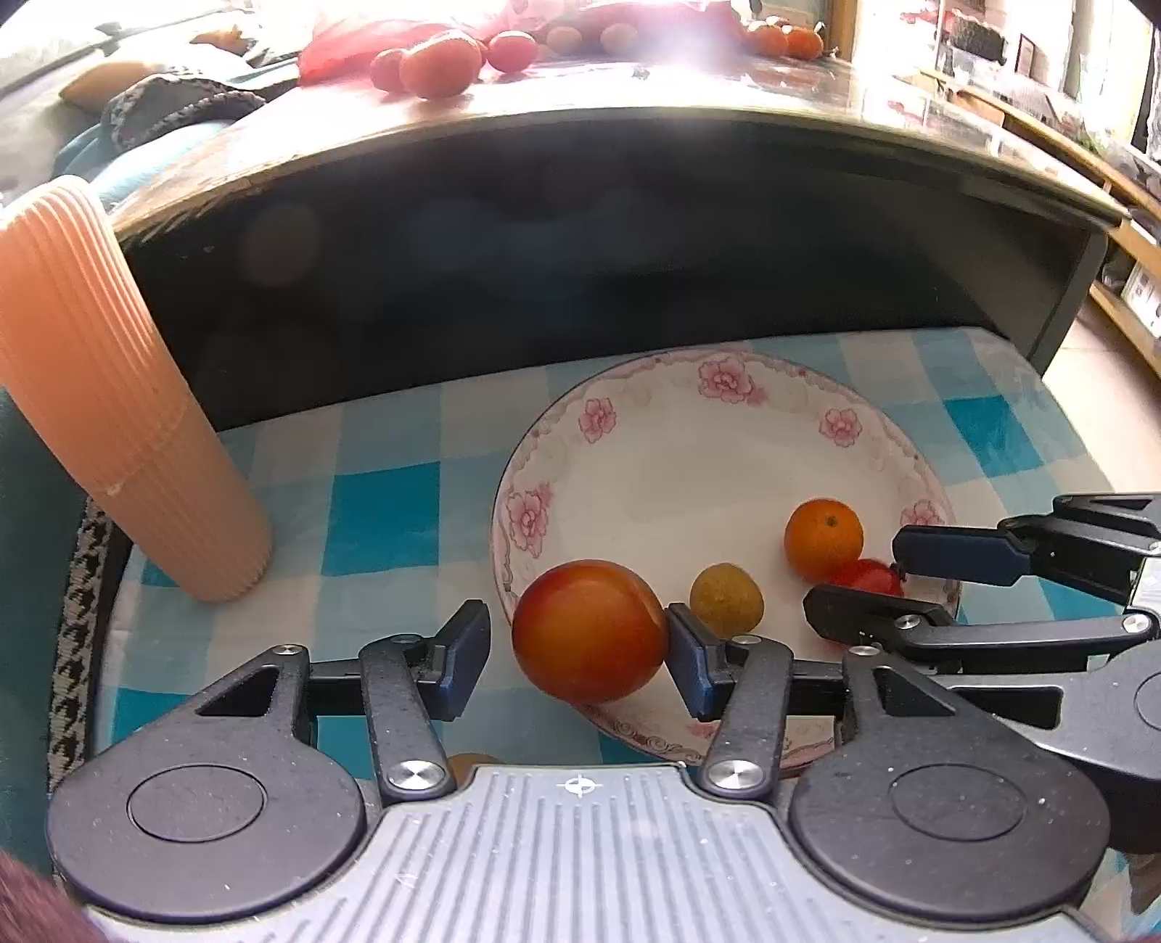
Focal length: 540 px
Looking at the picture, what's the actual width of the big orange-red tomato at (588, 631)? [inches]
1.5
how far away is the big orange-red tomato at (588, 631) from the camera in this shot
[inches]
4.9
How far are the yellow-green fruit at (725, 598) and the big orange-red tomato at (588, 631) from each other? [inches]
2.9
